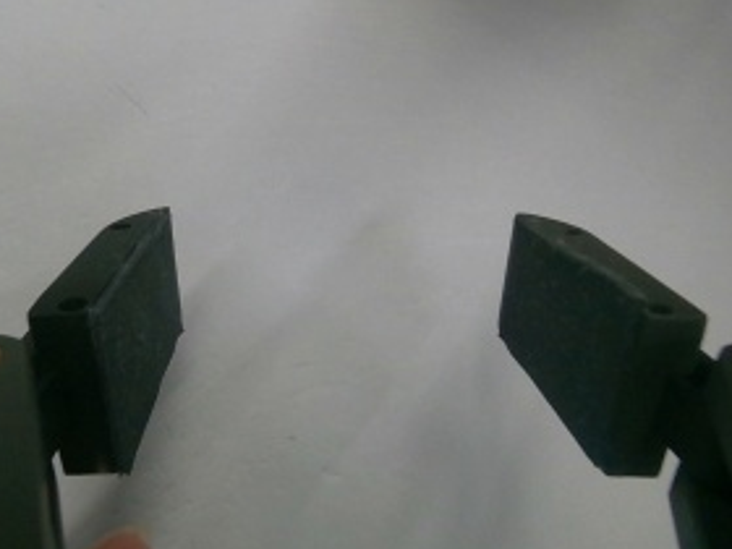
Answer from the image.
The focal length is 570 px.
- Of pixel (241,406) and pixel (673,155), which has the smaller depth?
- Pixel (241,406)
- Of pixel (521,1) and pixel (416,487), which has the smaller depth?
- Pixel (416,487)
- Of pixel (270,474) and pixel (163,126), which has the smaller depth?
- Pixel (270,474)
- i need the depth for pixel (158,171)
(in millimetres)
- 127 millimeters
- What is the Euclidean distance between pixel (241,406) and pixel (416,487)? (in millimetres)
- 38 millimeters
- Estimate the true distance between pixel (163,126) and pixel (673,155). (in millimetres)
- 148 millimeters
